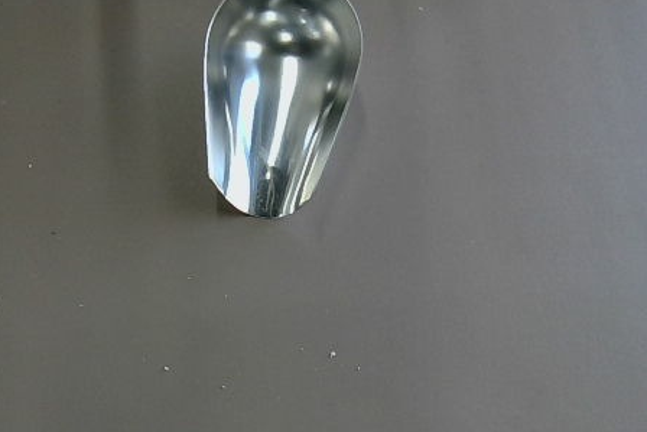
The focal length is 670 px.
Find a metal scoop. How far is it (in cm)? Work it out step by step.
Location: (276, 88)
Edge pixels: (204, 88), (353, 88)
Apparent span = 353 - 204 = 149 px
Real span: about 9.2 cm
Depth = focal length * real span / apparent span = 670 * 9.2 / 149 = 41.4 cm
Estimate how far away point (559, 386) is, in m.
0.398
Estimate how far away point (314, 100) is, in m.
0.419
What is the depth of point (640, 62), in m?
0.442
